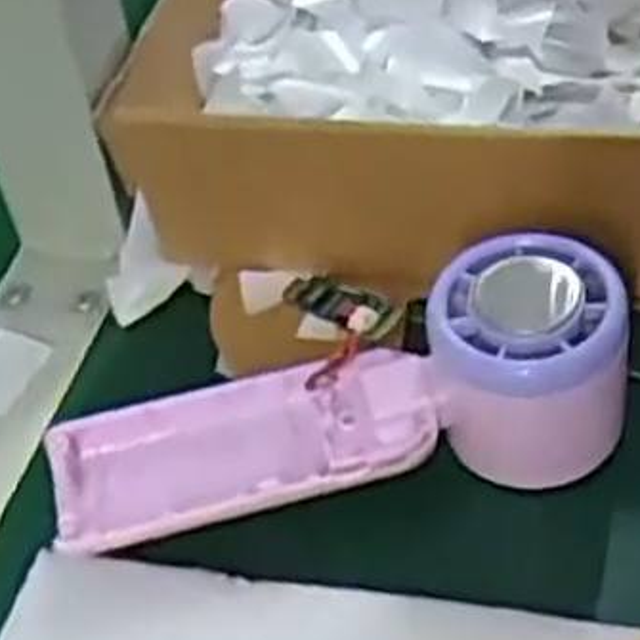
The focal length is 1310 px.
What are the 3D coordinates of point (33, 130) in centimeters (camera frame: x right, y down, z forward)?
(-9.2, -6.2, 44.0)

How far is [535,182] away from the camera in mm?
396

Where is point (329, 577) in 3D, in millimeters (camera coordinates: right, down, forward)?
(3, 69, 360)

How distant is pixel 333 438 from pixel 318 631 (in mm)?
57

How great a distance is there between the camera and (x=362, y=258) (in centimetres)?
43.6

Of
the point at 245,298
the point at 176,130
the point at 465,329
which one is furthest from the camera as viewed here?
the point at 245,298

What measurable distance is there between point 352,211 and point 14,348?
120mm

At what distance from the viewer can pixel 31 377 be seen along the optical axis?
43.6cm

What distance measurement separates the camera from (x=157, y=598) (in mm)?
364

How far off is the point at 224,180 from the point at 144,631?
0.458 ft

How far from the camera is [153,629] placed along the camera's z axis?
360mm

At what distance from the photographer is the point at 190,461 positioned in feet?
1.258

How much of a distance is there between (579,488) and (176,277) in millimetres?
162

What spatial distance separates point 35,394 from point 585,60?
0.790 ft

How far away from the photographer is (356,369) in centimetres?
38.7

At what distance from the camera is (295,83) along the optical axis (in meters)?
0.477

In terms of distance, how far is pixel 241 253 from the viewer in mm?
447

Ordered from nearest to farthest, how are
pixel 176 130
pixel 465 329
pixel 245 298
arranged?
1. pixel 465 329
2. pixel 176 130
3. pixel 245 298

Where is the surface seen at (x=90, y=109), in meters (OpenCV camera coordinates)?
(-0.072, -0.067, 0.428)

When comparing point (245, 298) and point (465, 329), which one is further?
point (245, 298)

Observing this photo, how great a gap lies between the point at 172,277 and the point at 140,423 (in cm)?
8.3

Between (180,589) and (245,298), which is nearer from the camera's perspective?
(180,589)
